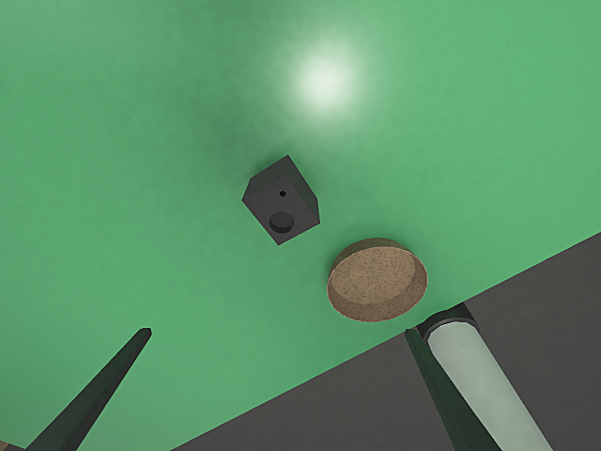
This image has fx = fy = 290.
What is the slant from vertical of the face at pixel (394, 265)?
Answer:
90°
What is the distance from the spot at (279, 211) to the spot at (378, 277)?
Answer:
19.7cm
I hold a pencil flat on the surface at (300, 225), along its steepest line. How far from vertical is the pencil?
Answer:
90°
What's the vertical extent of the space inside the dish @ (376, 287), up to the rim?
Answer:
2.9cm
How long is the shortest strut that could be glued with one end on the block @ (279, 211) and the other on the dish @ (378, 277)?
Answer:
7.7cm
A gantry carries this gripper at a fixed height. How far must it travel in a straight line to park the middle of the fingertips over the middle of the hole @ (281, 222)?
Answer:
6.0cm
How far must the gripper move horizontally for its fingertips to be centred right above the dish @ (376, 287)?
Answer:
21.2cm
